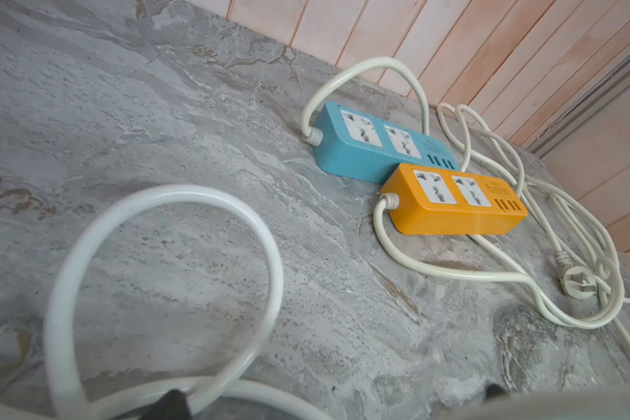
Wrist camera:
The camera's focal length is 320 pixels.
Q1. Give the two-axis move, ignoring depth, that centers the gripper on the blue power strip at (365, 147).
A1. Right 2.2 cm; up 2.6 cm.

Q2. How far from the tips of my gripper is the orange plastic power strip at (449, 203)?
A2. 20.1 cm.

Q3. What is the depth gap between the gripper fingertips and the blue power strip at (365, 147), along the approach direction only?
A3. 18.5 cm.

